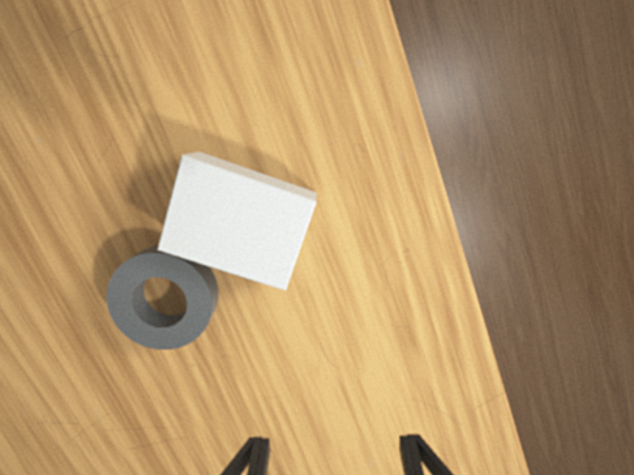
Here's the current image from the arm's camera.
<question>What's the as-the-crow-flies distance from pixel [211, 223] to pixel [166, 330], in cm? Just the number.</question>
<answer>8.0</answer>
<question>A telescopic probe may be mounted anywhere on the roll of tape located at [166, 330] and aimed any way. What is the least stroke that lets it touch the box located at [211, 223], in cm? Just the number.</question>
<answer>0.7</answer>
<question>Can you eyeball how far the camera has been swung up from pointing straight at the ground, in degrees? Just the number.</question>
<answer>13</answer>
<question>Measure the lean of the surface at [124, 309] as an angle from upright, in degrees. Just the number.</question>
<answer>90</answer>
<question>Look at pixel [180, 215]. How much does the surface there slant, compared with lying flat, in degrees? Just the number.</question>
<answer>0</answer>
